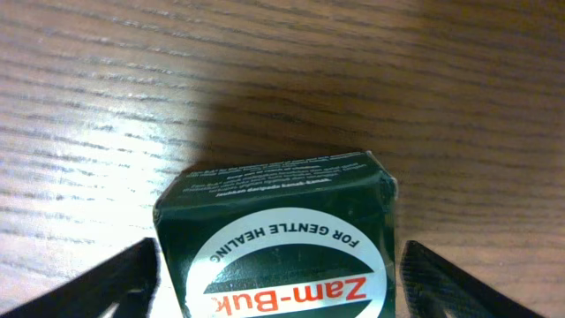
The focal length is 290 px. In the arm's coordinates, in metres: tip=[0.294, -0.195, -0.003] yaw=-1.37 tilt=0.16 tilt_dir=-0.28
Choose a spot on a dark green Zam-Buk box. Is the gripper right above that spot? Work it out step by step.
Dark green Zam-Buk box: at (275, 230)
Going straight down, the gripper lands at: (279, 262)
Offset right in the picture ≈ -0.002 m
Offset up in the picture ≈ 0.024 m
Picture right, in the arm's axes = (cos(yaw), sin(yaw)) = (cos(-1.37), sin(-1.37)) = (0.199, -0.980)
Picture up, in the arm's axes = (-sin(yaw), cos(yaw)) = (0.980, 0.199)
Move = offset right × picture right + offset up × picture up = -0.002 × (0.199, -0.980) + 0.024 × (0.980, 0.199) = (0.023, 0.007) m
Goal = tip + move = (0.294, -0.195) + (0.023, 0.007) = (0.317, -0.188) m
Distance to move = √(0.023² + 0.007²) = 0.024 m
Lined up (within 0.02 m)? 0.024 ≥ 0.02, so no
